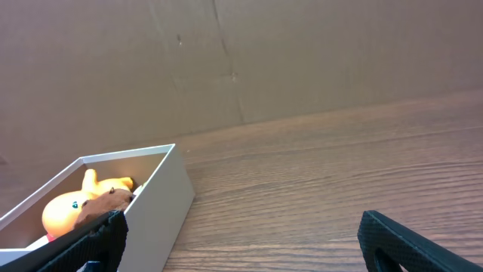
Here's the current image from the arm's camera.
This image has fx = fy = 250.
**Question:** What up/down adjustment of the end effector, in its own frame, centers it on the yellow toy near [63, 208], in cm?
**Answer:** Down 13.8 cm

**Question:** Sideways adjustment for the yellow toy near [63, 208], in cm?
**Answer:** Left 22.1 cm

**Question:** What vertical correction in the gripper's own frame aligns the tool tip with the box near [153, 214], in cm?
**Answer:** Down 13.9 cm

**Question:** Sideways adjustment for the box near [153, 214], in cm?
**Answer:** Left 10.5 cm

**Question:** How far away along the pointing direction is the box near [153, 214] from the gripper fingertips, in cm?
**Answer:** About 15.7 cm

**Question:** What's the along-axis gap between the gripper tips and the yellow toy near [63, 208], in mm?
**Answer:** About 163 mm

